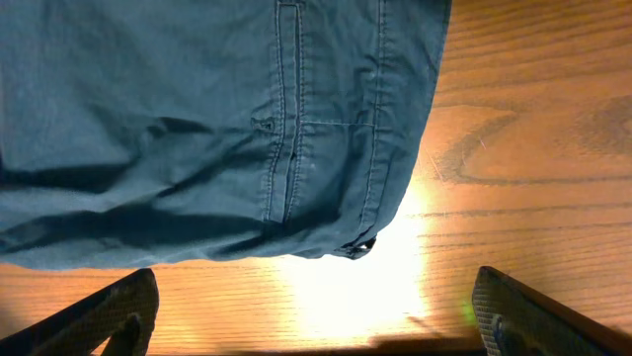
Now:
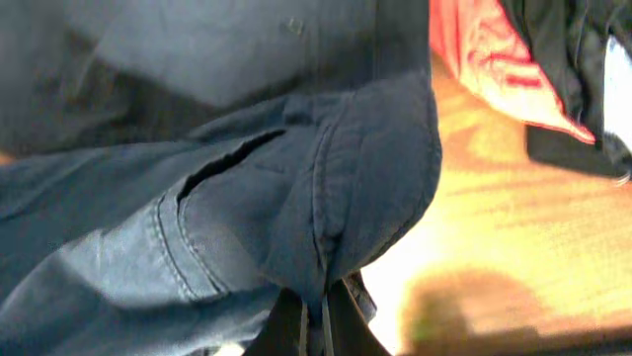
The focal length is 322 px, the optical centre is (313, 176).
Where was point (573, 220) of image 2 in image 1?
out of view
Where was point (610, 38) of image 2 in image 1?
out of view
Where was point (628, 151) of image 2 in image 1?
out of view
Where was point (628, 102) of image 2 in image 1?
out of view
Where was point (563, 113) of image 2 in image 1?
out of view
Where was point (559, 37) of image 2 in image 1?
out of view
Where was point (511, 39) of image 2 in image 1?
out of view
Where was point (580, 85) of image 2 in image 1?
out of view
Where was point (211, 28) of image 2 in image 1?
out of view
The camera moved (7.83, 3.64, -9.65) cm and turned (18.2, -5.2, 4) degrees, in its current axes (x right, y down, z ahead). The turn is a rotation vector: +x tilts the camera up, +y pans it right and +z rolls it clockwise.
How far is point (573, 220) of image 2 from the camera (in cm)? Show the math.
Same point in image 1: out of view, so can't triangulate
Estimated depth ≈ 26.7 cm
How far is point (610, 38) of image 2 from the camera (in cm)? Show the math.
Same point in image 1: out of view, so can't triangulate
Estimated depth ≈ 23.4 cm
